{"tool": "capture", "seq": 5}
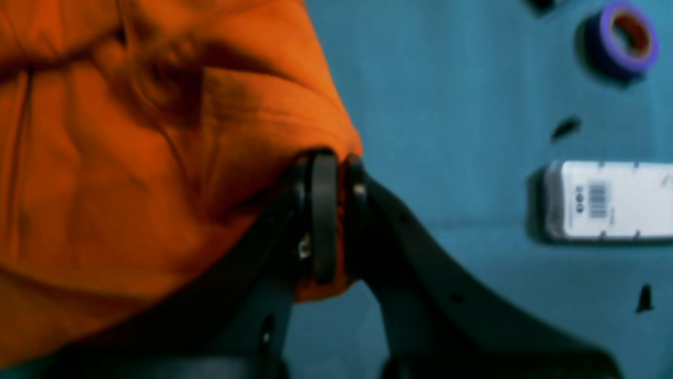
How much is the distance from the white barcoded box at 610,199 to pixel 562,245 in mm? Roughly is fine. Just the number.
38
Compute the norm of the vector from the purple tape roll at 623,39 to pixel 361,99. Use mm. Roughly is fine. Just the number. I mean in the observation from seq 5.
180
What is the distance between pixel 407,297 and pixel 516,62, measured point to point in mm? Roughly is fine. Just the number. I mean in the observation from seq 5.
194
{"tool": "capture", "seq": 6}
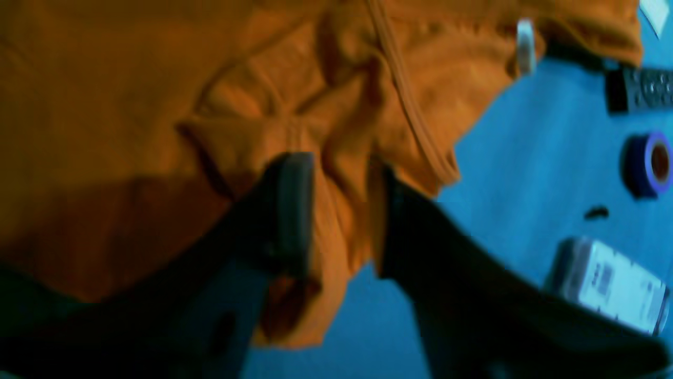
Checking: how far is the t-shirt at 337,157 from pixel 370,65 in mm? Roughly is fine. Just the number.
60
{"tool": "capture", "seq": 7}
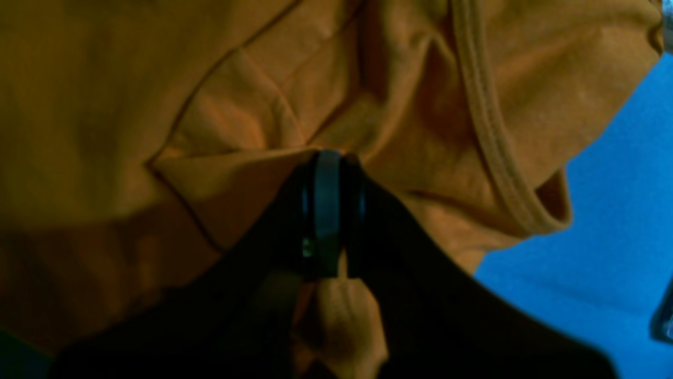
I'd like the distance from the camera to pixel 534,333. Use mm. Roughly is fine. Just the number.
48
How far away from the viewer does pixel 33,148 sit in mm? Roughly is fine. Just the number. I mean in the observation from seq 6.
134
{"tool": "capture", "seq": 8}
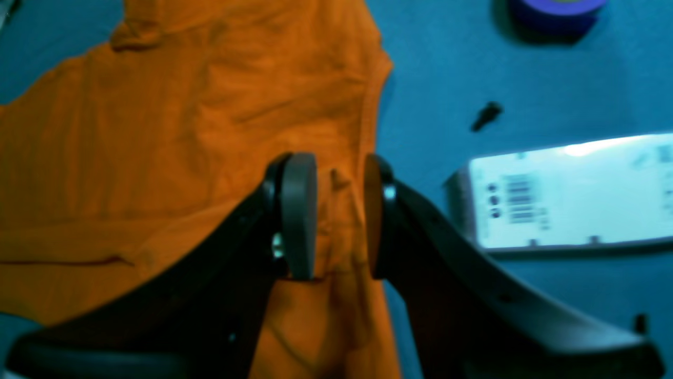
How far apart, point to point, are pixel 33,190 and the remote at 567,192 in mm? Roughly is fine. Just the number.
413
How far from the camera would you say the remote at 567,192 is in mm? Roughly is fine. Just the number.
131
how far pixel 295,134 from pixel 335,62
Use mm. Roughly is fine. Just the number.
52
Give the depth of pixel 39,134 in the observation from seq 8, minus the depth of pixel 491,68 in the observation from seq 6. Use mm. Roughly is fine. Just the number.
69
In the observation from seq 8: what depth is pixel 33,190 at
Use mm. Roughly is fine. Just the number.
266
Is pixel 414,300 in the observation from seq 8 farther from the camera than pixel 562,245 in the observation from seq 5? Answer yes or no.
no
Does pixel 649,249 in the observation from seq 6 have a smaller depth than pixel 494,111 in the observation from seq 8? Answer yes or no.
no
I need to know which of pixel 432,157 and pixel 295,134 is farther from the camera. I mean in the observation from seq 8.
pixel 295,134
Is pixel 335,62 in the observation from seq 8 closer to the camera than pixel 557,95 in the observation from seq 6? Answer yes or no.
yes
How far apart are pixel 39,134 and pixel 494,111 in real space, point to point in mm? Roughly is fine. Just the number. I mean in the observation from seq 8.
387
